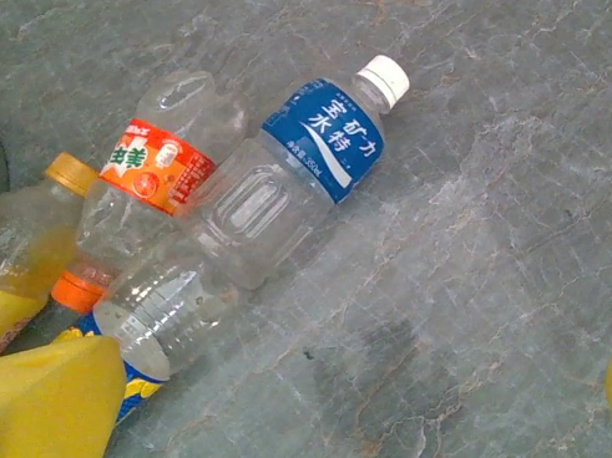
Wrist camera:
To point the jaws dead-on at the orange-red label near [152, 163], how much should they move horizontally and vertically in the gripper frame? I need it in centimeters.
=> Left 12.1 cm, down 4.1 cm.
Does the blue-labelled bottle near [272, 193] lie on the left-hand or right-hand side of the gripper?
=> Left.
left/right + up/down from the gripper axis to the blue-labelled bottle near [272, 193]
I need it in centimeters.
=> Left 5.0 cm, down 5.1 cm.
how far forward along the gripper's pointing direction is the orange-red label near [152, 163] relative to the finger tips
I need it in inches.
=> 7.2 in.
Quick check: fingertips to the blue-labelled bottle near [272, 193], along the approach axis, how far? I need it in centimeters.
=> 16.6 cm.
